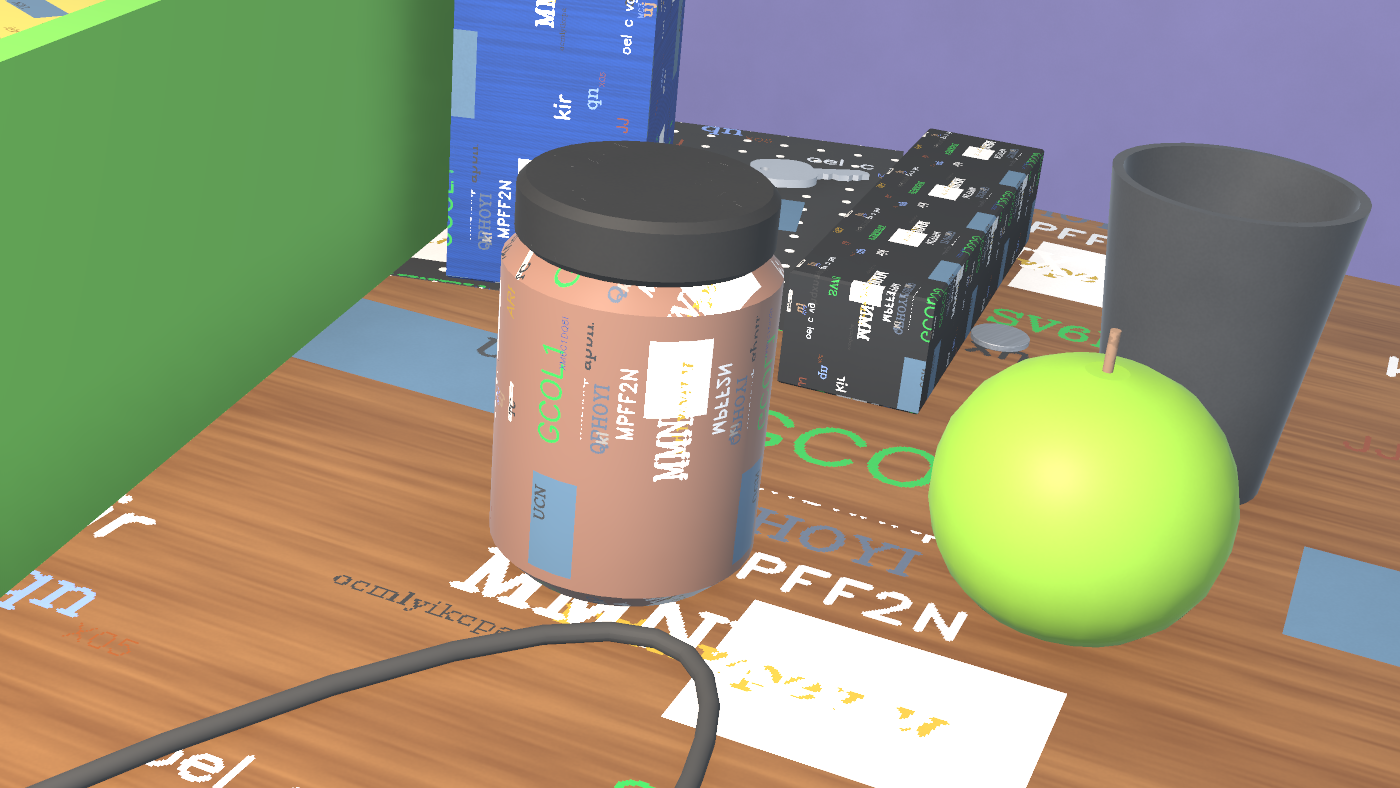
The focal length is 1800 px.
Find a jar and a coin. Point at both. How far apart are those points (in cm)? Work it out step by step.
Jar: at (634, 369), depth ≈ 39.3 cm
Coin: at (1000, 337), depth ≈ 59.3 cm
Gap in the image plane ≈ 11.4 cm
Depth gap = 59.3 - 39.3 = 20.0 cm
Straight-line distance = √(gap in the image plane² + depth gap²) = √(11.4² + 20.0²) = 23.0 cm
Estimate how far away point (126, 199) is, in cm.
42.7
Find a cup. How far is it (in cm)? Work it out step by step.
Position in the image: (1227, 279)
Edge pixels: (1105, 266), (1314, 350)
Span in pixels = √((1314 - 1105)² + (350 - 266)²) = 225 px
Real span ≈ 5.9 cm
Depth = focal length · real span / span in pixels = 1800 · 5.9 / 225 = 47.2 cm
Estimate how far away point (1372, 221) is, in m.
0.98
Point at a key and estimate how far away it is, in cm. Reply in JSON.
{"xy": [801, 173], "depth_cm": 72.6}
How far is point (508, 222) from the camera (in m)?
0.59
